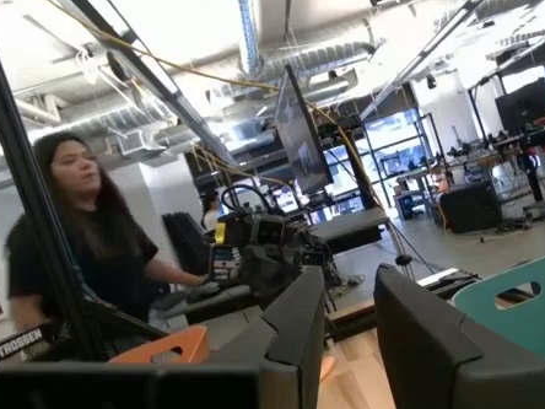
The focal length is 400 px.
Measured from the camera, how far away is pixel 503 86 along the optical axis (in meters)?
5.071

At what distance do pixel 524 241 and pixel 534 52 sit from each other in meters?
2.953

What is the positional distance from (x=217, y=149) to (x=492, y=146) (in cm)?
341.4

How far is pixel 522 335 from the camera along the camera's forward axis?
0.444 m

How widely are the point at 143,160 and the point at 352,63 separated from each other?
3.003 m

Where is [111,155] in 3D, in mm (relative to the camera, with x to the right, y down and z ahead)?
(-1944, -596, 5107)

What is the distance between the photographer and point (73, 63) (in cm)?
368.1

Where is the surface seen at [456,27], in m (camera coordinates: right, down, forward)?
(2.288, -2.207, 4.772)

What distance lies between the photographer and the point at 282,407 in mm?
52

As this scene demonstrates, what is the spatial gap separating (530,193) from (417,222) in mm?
1530

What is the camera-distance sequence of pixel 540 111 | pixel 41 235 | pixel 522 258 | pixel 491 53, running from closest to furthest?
pixel 41 235, pixel 522 258, pixel 540 111, pixel 491 53

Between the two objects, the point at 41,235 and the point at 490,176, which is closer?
the point at 41,235

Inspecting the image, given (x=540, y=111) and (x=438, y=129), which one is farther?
(x=438, y=129)

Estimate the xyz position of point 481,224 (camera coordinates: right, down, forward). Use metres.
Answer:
(2.478, 0.230, 4.471)

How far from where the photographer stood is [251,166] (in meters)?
5.425

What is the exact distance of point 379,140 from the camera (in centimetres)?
558.0

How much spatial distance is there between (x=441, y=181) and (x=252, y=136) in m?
2.584

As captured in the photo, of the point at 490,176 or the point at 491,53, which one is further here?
the point at 491,53

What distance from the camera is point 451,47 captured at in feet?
17.451

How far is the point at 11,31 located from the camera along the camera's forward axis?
306.6 centimetres

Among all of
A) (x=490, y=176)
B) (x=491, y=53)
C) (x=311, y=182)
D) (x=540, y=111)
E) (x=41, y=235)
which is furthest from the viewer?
(x=491, y=53)

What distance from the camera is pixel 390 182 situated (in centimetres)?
546.4

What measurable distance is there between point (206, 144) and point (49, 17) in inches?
95.92
